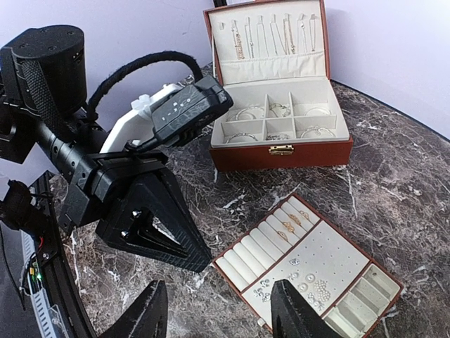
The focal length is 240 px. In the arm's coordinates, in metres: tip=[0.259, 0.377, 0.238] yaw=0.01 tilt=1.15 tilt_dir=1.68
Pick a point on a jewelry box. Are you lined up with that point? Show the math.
Jewelry box: at (285, 122)
Spot straight below the gripper: (258, 320)
Error right in the picture: about 0.080 m
Error up in the picture: about 0.319 m
Picture right, in the arm's axes = (cos(yaw), sin(yaw)) = (cos(0.01), sin(0.01)) = (1.000, 0.010)
Picture up, in the arm's axes = (-sin(yaw), cos(yaw)) = (-0.010, 1.000)
Move = error right * picture right + error up * picture up = 0.080 * (1.000, 0.010) + 0.319 * (-0.010, 1.000) = (0.077, 0.320) m
New position = tip + move = (0.259, 0.377) + (0.077, 0.320) = (0.336, 0.697) m
Distance to move = sqrt(0.077^2 + 0.320^2) = 0.329 m
Lined up (within 0.02 m)? 0.329 >= 0.02, so no
